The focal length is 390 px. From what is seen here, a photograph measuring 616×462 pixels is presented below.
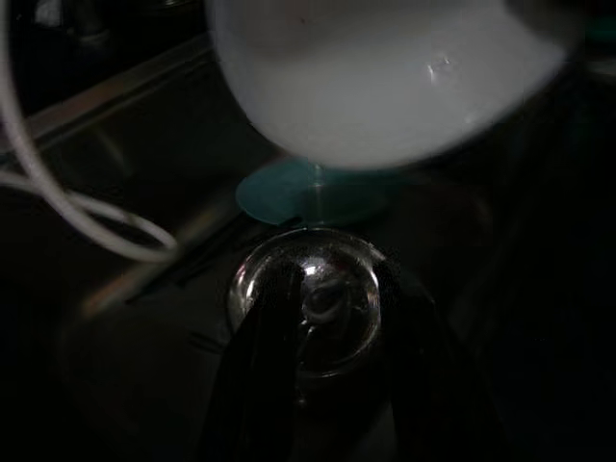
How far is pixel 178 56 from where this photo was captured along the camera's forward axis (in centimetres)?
39.1

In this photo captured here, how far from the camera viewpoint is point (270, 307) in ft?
0.273

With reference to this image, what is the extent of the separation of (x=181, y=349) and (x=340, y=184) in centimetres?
28.0

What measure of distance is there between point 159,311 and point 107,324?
5.1cm

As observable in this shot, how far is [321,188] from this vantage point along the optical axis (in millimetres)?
516

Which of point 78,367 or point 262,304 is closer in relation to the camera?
point 262,304

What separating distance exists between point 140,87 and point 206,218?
17.7 cm

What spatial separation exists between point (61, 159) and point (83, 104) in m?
0.052

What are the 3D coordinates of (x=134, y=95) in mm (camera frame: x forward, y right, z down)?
(364, -165, -122)

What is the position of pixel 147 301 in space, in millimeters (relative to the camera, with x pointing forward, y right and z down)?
(427, -179, 82)

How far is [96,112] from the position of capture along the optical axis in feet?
1.134

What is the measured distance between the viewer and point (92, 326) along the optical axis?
394mm

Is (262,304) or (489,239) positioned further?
(489,239)

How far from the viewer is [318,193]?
50.9 cm

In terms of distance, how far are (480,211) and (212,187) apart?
1.096ft

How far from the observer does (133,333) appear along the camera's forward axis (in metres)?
0.402

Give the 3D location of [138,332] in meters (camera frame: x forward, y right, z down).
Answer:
(0.404, -0.179, 0.110)

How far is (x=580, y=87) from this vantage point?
0.376 meters

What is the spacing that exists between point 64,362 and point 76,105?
233 millimetres

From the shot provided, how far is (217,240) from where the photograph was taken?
484mm
